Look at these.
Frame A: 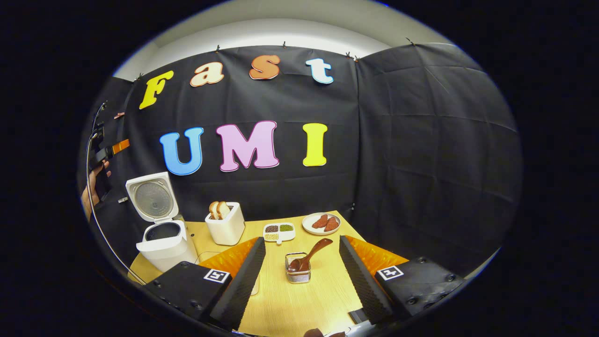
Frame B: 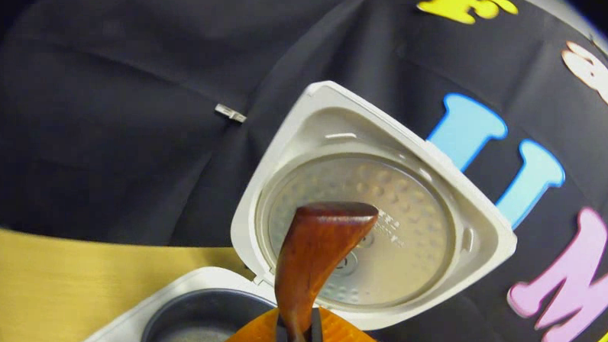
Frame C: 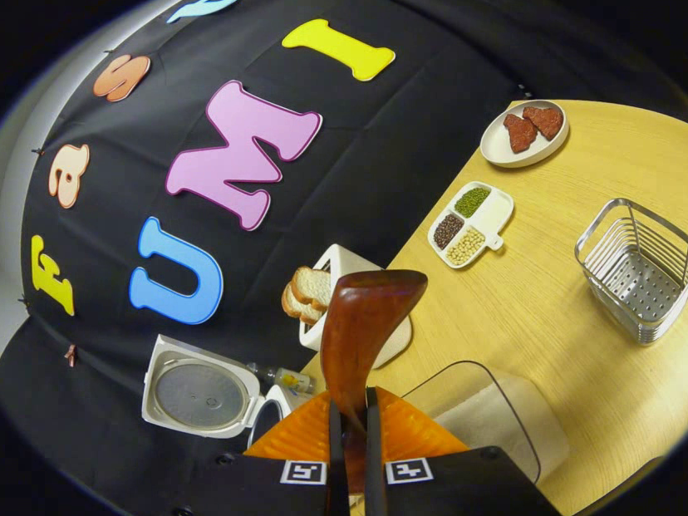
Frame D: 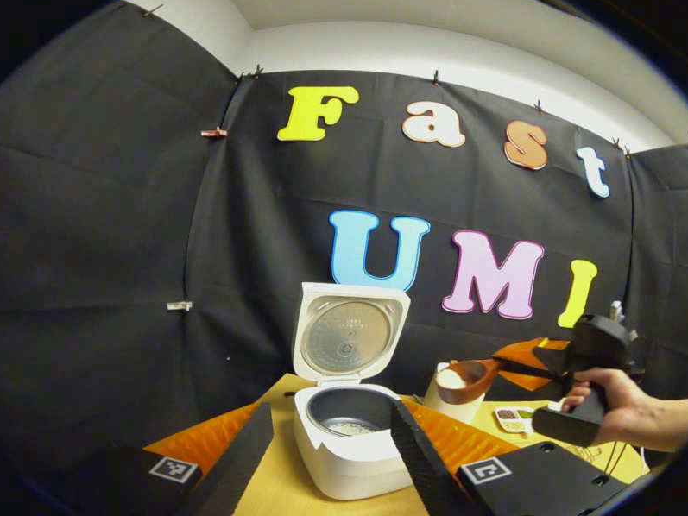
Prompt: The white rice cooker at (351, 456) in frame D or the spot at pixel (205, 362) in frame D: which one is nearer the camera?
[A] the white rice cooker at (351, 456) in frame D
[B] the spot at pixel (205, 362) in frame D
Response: A

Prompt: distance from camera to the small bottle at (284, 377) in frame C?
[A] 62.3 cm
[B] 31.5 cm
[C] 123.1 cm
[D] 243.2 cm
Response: A

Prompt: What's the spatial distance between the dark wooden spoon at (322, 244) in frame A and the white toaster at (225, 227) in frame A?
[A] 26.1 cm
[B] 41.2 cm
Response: B

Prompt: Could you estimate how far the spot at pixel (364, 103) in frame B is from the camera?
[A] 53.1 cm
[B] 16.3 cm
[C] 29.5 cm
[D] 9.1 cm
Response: B

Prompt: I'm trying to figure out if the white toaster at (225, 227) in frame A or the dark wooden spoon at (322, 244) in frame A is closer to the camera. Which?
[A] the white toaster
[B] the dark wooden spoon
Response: B

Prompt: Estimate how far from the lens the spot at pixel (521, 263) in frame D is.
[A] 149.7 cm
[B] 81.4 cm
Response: B

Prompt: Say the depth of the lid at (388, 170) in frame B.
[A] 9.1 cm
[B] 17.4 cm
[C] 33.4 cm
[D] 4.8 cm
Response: B

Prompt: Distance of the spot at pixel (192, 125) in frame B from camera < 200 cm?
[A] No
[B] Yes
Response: B

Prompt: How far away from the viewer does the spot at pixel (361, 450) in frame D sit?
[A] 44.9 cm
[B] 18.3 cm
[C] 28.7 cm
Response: C

